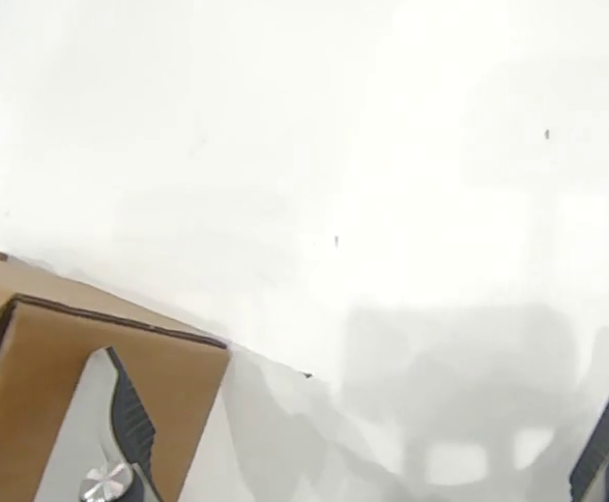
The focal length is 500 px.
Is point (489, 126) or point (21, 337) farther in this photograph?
point (489, 126)

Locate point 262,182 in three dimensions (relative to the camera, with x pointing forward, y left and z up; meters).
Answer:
(0.195, 0.013, 0.025)

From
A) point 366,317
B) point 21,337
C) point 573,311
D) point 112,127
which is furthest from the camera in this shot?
point 112,127

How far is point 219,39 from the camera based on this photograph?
229 mm

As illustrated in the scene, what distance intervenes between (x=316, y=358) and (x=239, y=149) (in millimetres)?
90

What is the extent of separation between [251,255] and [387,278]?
0.173 ft

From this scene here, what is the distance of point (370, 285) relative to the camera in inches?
6.48

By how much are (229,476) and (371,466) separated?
5.0 cm

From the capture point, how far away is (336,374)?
159 mm

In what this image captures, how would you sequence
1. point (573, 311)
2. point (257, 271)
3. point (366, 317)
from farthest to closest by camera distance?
point (257, 271)
point (366, 317)
point (573, 311)

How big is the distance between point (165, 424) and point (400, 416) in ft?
0.237

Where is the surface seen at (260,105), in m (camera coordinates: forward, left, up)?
(0.208, 0.015, 0.057)

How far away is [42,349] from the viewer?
10.7cm

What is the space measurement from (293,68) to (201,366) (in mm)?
122

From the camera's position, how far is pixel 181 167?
21.4 centimetres

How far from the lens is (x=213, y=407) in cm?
17.3

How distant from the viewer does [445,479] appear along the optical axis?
0.136 meters

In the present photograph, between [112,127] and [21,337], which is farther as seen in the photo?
[112,127]

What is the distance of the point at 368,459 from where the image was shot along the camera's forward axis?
146mm

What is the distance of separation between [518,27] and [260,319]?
0.441ft

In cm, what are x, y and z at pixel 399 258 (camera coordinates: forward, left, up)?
(16.4, -3.3, -0.2)

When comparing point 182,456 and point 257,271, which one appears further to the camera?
point 257,271

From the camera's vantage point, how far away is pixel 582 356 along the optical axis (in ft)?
0.435
